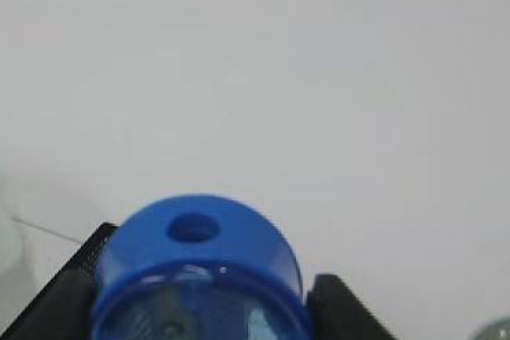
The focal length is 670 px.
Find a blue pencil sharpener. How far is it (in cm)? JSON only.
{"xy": [202, 331], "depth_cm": 9.9}
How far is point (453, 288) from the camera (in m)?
0.40
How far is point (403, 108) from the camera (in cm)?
56.5
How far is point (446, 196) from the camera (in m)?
0.47
